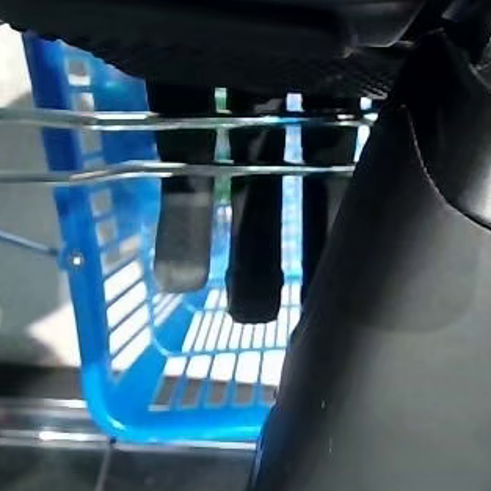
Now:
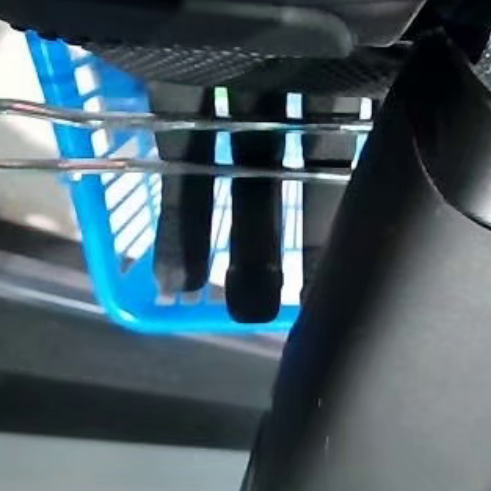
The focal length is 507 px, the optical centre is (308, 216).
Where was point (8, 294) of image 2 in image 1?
[152, 456]
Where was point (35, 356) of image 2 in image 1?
out of view
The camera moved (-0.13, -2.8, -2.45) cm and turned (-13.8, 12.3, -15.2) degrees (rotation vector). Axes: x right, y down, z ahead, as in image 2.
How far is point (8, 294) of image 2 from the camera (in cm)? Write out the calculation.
Same point in image 1: (152, 456)
Lens distortion: small
Corrected for the turn = (152, 456) rotated by (13.8, -12.3, 15.2) degrees = (-5, 273)
Parallax in y = 273 − 294 = -21 px
Pixels from centre = 273 − 216 = 57 px
Depth = (focal length × move down − pixels from centre × move ahead) ÷ parallax = (507 × (-2.8) − 57 × (-2.45)) ÷ (-21) = (-1419.6 − (-139.65)) ÷ (-21) = -1279.95 ÷ (-21) = 61.0 cm
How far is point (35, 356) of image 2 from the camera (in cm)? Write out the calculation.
Same point in image 1: out of view, so can't triangulate
Depth ≈ 68.6 cm
